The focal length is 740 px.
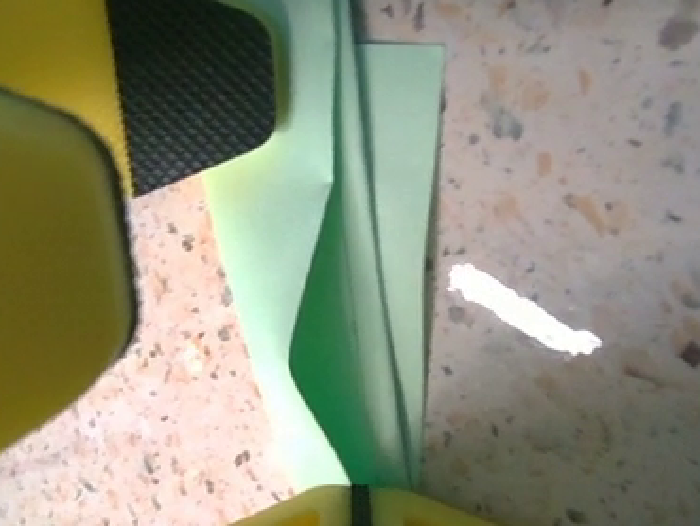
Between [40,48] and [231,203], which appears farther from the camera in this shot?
[231,203]

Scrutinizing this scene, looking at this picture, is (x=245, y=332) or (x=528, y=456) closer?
(x=528, y=456)

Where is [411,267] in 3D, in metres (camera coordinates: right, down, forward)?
(0.007, 0.001, 0.086)

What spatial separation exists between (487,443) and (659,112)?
0.040m

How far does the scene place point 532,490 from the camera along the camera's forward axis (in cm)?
7.9

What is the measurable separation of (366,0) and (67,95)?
0.123ft

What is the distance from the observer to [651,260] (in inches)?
2.56

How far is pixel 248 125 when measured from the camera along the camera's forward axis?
9.3 centimetres

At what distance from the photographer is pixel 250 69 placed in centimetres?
9.0

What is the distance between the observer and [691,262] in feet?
0.205

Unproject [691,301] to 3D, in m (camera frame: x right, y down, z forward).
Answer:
(0.029, 0.003, 0.063)

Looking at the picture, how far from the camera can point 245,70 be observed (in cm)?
9.0

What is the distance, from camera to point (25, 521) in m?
0.210

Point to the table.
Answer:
[691, 72]

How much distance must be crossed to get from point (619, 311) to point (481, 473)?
0.088ft

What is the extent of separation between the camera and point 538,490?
0.078 metres

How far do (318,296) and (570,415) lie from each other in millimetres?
35
